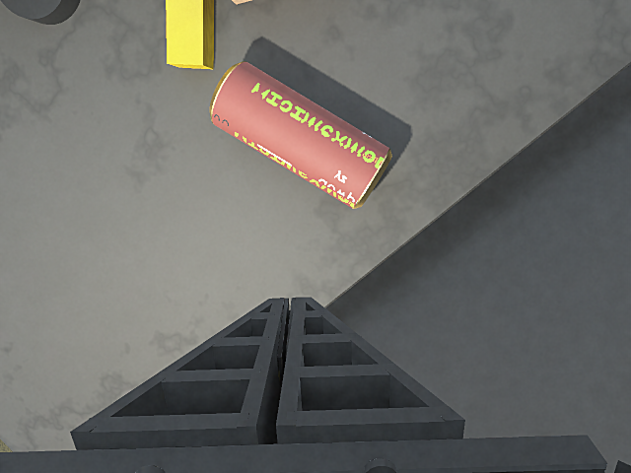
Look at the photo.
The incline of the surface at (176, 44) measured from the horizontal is 0°.
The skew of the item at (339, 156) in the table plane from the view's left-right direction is 30°.
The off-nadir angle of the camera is 16°.
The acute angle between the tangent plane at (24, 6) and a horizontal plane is 0°.
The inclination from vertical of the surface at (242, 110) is 82°.
